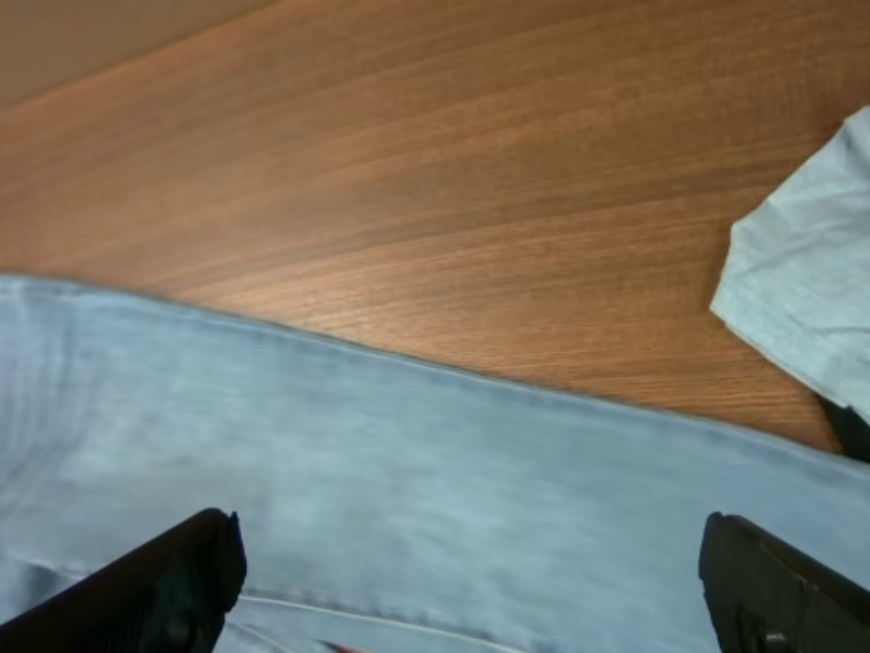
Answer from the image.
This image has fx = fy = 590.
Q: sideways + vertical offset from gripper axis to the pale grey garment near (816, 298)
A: Right: 166 mm, then down: 35 mm
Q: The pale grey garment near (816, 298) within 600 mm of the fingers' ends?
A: Yes
